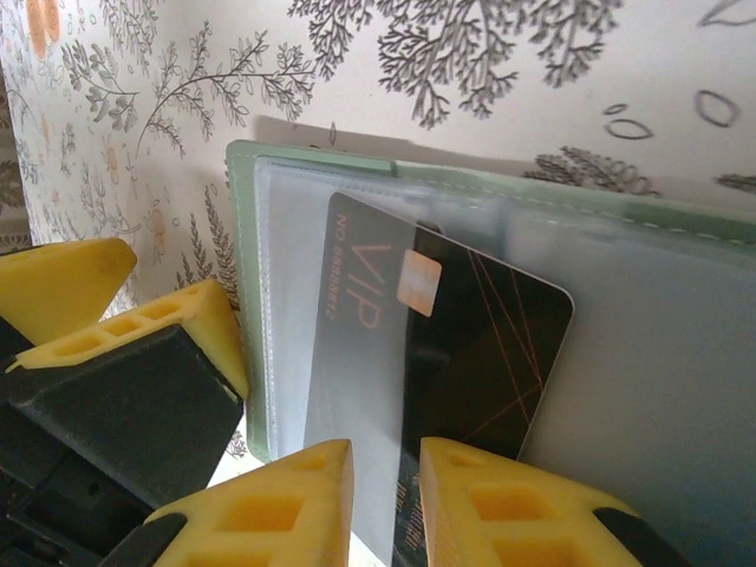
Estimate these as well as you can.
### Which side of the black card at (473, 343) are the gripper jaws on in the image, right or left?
left

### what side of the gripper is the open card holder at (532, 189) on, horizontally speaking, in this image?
right

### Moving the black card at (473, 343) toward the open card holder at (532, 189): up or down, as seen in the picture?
up

